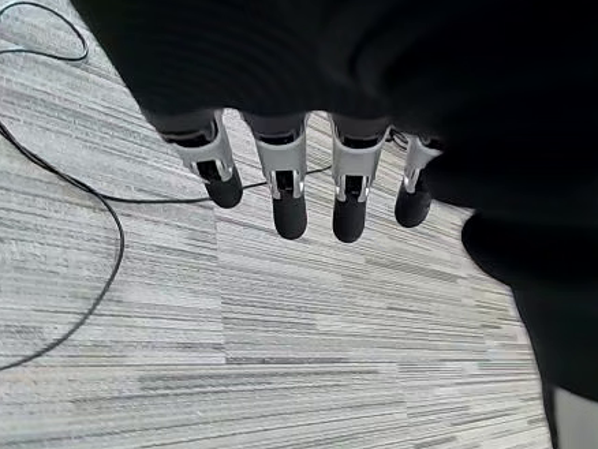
How far is the spot at pixel column 119, row 433 located from the spot at pixel column 129, row 344? Measure in inches. Answer: 4.8
Taking depth into account, what's the distance between the spot at pixel column 154, row 370 and the spot at pixel column 62, row 116? Measure in inches. Answer: 16.5
please estimate depth for the spot at pixel column 344, row 310
Measure in inches. Answer: 37.0
Estimate how far from the lens the spot at pixel column 112, row 258 is. Measure in inches. Answer: 26.6
The spot at pixel column 119, row 433 or the spot at pixel column 62, row 116: which one is nearer the camera? Answer: spot at pixel column 119, row 433
Straight-line distance, the spot at pixel column 342, row 111 to the spot at pixel column 344, row 310? Measure in inches. Answer: 34.7
farther from camera: the spot at pixel column 342, row 111 or the spot at pixel column 129, row 344? Answer: spot at pixel column 129, row 344
